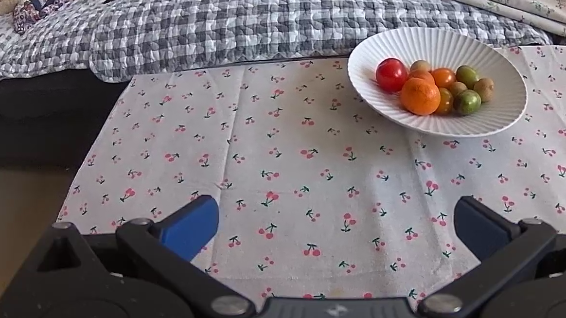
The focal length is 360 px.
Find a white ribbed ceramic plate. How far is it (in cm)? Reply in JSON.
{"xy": [444, 48], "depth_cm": 47.4}
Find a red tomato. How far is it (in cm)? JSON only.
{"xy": [390, 73], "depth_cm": 39.9}
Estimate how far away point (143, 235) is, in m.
0.08
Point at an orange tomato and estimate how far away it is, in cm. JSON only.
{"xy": [420, 97], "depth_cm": 37.1}
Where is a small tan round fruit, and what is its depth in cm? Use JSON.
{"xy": [485, 88], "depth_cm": 39.4}
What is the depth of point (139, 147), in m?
0.38
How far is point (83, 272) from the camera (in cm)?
5.9
